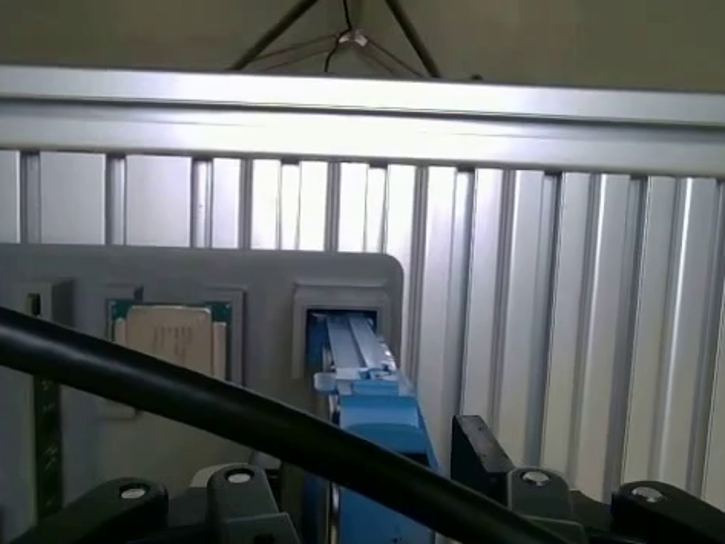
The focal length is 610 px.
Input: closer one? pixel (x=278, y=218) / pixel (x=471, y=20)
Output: Pixel (x=278, y=218)
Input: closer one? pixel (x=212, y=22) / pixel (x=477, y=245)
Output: Pixel (x=477, y=245)
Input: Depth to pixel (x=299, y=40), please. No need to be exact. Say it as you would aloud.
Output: One hundred two centimetres
